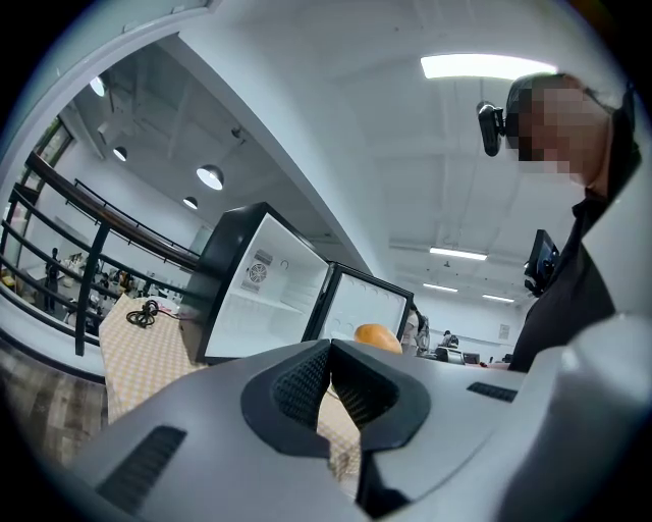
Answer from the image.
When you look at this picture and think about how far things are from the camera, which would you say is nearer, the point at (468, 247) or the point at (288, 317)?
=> point at (288, 317)
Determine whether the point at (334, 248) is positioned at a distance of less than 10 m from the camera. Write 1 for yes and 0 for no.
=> 1
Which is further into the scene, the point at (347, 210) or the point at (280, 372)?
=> point at (347, 210)
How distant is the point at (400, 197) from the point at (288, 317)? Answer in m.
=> 3.37
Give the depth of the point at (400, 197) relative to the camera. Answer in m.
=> 3.02
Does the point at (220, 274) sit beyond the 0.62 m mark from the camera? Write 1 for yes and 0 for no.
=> 0
